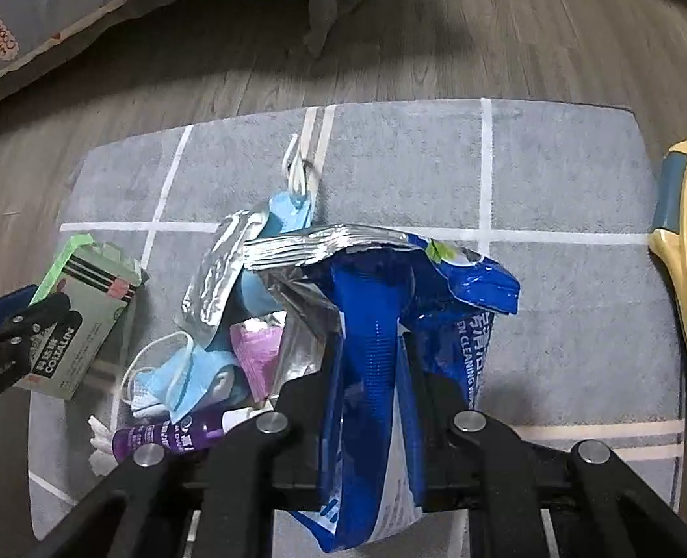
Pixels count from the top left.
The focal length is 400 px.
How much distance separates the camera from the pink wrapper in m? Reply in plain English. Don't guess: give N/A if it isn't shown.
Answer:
The pink wrapper sits 0.214 m from the camera.
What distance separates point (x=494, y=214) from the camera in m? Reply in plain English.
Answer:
In camera coordinates, point (x=494, y=214) has a depth of 0.233 m.
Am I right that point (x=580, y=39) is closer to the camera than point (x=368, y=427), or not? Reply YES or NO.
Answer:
NO
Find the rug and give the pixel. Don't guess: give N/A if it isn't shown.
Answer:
(x=570, y=189)
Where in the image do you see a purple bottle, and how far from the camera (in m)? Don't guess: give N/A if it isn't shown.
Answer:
(x=168, y=437), 0.210 m
